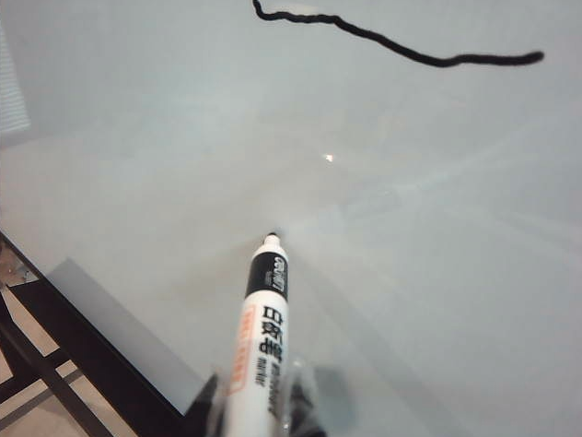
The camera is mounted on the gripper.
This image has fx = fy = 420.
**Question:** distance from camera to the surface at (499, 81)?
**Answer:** Roughly 110 mm.

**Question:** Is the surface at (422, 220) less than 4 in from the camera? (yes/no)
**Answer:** no

